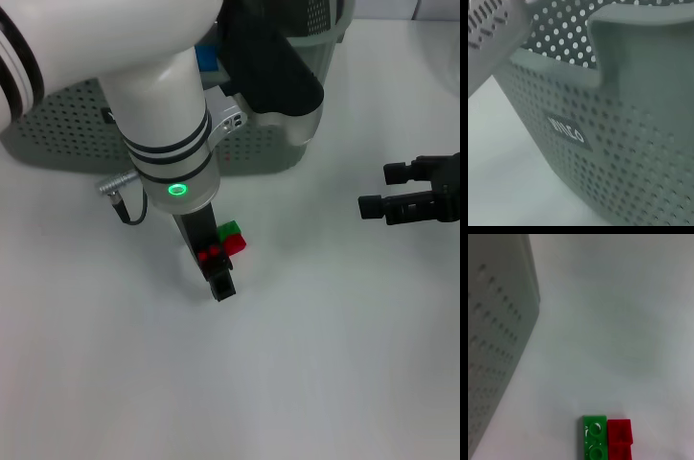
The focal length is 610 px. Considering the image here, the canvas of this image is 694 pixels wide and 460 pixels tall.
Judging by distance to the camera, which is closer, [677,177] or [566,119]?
[677,177]

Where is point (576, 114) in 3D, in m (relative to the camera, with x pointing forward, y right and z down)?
(0.338, -0.003, 0.001)

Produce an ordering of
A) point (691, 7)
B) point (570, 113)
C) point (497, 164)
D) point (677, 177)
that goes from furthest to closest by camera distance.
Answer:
point (497, 164)
point (570, 113)
point (677, 177)
point (691, 7)

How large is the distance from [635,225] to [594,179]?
0.040 m

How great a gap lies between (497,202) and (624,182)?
23.2 cm

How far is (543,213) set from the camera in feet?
1.639

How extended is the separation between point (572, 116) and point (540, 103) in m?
0.050

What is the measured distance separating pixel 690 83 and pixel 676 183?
0.075 meters

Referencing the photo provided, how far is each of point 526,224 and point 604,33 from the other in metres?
0.292

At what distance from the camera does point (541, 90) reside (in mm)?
369

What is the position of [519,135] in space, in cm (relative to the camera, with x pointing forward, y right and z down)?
(63.4, -6.4, 2.4)

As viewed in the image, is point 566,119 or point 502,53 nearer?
point 502,53

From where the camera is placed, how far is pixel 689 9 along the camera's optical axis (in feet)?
0.657

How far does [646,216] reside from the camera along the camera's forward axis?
0.344 m

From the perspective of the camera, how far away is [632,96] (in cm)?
26.6

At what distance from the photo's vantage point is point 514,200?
1.757 ft

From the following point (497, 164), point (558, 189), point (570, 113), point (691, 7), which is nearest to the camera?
point (691, 7)

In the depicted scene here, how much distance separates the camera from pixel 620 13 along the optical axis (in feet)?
0.734

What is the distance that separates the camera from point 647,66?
23.8 cm

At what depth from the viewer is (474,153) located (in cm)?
64.5

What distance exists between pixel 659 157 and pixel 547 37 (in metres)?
0.275

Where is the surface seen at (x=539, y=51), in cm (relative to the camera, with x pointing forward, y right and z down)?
(53.4, -3.6, -5.2)
